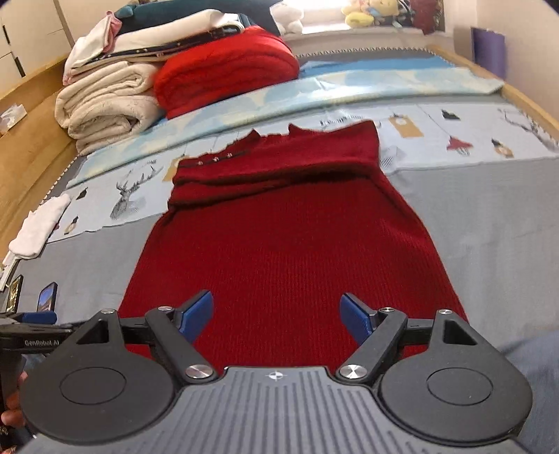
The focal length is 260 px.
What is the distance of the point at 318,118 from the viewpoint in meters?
0.657

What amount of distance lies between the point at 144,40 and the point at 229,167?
0.847 metres

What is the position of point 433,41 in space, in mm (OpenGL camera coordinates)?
(914, 1133, -993)

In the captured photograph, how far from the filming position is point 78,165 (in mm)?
962

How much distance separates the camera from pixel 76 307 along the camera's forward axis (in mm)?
413

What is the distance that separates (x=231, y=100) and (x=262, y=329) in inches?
33.93

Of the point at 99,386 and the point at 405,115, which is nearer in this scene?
the point at 99,386

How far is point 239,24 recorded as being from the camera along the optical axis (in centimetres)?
79.4

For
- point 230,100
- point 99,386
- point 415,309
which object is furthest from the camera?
point 230,100

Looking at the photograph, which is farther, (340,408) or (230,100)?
(230,100)

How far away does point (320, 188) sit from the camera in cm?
45.0

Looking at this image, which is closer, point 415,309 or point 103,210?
point 415,309

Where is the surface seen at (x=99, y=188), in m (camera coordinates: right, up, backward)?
(-0.607, 0.159, -0.732)

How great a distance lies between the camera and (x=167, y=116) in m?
0.943

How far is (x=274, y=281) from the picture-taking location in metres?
0.355

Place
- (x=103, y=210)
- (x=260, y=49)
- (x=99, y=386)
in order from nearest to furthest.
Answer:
1. (x=99, y=386)
2. (x=103, y=210)
3. (x=260, y=49)

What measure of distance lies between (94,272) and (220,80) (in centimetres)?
78.3

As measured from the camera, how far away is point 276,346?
29.5 centimetres

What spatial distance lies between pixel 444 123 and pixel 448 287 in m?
0.490

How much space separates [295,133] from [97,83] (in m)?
0.967

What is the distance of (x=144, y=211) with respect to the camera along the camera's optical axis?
1.831 ft

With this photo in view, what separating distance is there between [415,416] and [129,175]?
0.865 metres

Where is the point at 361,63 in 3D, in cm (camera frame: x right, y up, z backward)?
(38.1, 77.3, -94.6)
